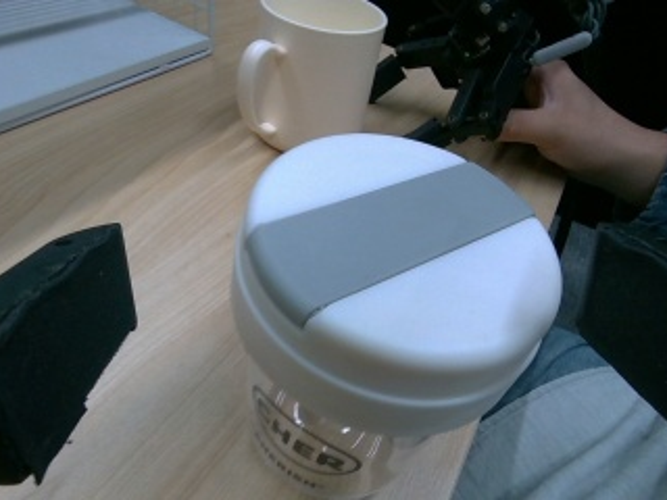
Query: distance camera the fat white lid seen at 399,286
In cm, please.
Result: It's roughly 9.7 cm from the lens.
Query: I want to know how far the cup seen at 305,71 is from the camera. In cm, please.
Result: 27.1 cm or so.
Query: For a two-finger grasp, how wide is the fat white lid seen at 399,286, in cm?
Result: That'd be about 7.1 cm.
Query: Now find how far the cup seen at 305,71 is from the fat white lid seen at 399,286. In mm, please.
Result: Just about 210 mm.
